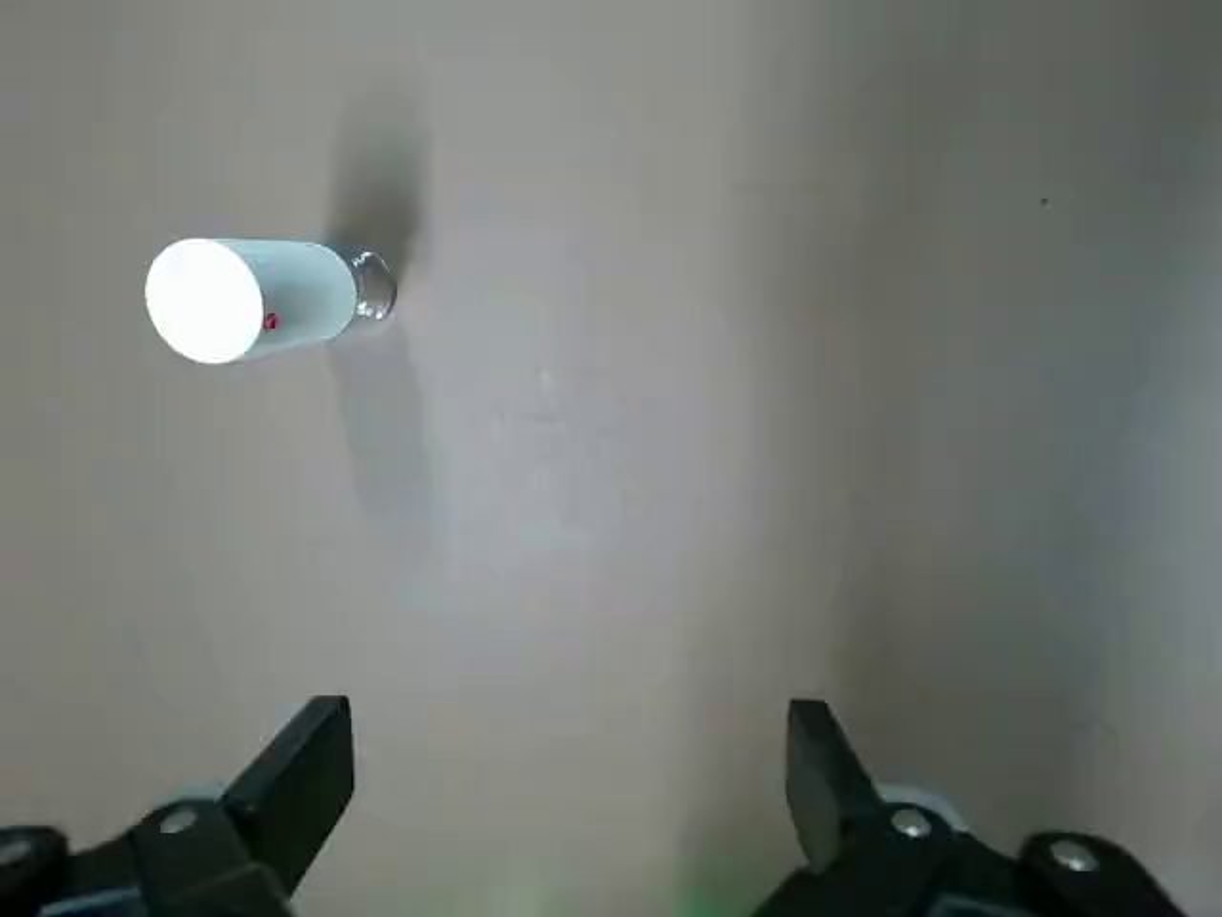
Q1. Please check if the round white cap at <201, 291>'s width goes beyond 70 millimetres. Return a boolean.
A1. False

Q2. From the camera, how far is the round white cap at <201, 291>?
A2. 34.9 centimetres

